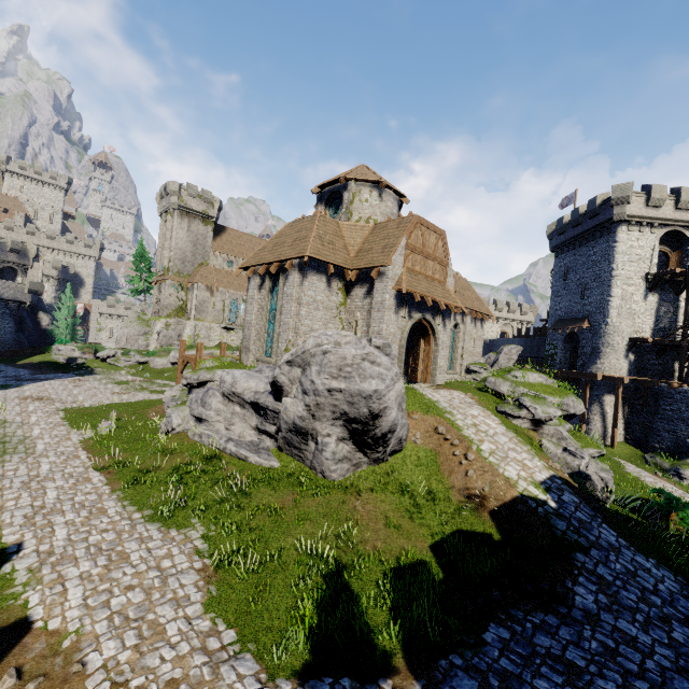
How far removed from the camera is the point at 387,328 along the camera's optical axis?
675 inches

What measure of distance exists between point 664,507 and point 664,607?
7825 millimetres

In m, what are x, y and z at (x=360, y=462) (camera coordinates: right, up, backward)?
(0.60, -4.51, -13.19)

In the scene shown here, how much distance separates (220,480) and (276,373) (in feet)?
14.7

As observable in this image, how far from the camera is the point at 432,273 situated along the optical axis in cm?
1983

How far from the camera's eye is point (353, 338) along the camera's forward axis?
44.7ft

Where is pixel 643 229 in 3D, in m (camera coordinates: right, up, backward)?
(26.71, 10.25, -30.80)

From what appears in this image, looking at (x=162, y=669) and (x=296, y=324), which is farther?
(x=296, y=324)

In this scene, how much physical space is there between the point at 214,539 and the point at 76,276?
84.0 metres

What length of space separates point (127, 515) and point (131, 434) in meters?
8.03

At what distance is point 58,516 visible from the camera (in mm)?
10109

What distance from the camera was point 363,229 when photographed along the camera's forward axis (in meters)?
20.3

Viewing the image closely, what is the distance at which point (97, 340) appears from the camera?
7056cm

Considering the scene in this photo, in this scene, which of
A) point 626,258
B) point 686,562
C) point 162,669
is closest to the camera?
point 162,669

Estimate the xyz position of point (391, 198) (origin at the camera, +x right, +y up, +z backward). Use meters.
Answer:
(2.96, 9.22, -21.77)

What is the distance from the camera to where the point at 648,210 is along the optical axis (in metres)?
30.5

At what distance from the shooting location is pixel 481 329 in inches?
1240

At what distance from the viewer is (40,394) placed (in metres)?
25.0

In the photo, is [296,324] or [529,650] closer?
[529,650]

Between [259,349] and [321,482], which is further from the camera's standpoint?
[259,349]

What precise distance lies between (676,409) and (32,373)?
193 ft

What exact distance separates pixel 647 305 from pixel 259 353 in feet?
112

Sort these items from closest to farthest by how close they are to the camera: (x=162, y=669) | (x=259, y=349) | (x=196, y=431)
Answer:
(x=162, y=669)
(x=196, y=431)
(x=259, y=349)
